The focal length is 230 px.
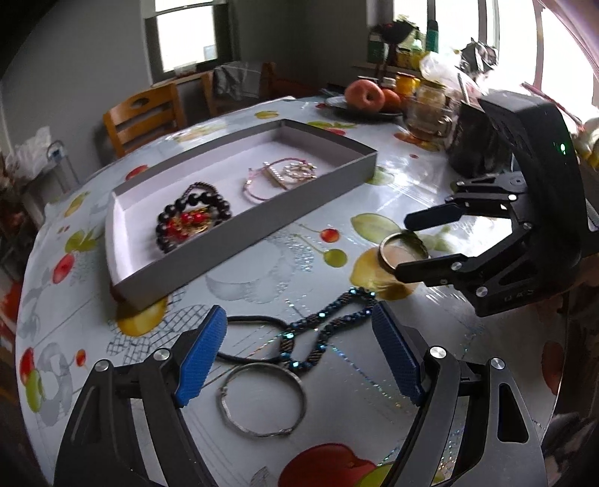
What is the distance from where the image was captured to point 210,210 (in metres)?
0.230

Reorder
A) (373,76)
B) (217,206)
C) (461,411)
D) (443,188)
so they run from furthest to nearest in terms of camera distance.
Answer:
(373,76) → (443,188) → (217,206) → (461,411)

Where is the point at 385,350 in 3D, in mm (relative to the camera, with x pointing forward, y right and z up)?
(94, 39, -48)

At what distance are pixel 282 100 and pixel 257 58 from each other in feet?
2.776

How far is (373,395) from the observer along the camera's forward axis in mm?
111

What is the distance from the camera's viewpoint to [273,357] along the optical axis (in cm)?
13.0

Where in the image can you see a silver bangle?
(261, 399)

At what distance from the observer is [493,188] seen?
14.4 cm

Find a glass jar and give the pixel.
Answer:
(429, 112)

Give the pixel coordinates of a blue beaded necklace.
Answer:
(321, 330)

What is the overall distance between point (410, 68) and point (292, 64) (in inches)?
32.57

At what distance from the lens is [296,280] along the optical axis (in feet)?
0.568

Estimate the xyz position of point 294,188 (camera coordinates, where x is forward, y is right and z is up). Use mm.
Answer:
(189, -4, 50)

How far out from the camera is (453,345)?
0.410 ft

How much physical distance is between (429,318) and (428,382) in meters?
0.095

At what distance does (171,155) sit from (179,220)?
0.260m

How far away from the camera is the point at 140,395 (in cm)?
5.7

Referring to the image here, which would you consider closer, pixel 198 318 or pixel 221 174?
pixel 198 318

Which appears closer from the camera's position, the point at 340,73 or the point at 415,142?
the point at 415,142

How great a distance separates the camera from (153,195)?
0.268 m
